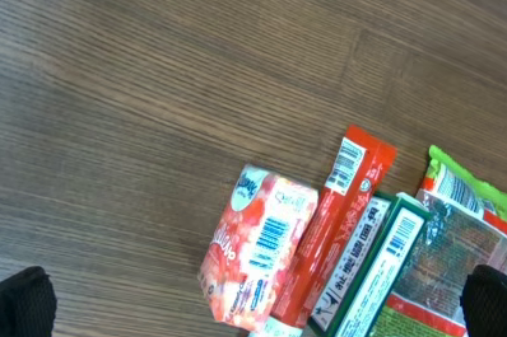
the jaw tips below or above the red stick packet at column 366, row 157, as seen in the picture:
below
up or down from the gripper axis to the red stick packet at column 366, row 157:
down
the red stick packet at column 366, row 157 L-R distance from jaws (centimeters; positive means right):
6
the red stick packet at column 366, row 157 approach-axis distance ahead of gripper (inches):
6
